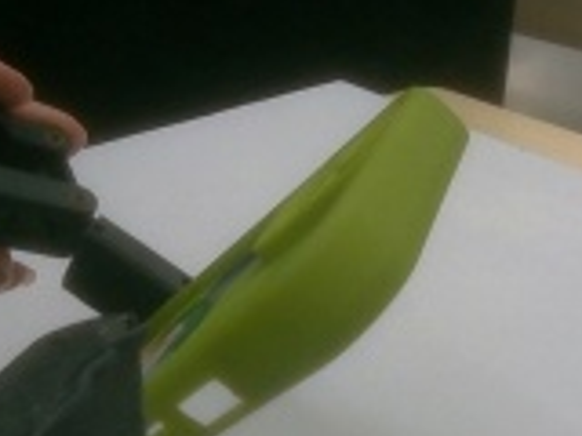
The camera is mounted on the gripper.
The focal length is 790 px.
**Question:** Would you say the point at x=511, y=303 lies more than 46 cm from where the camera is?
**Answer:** nope

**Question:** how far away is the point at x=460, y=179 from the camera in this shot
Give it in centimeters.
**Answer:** 47.5 cm

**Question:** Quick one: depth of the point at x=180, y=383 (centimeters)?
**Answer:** 11.7 cm

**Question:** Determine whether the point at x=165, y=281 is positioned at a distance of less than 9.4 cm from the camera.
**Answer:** nope

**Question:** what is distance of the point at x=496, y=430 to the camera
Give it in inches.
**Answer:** 10.9 in

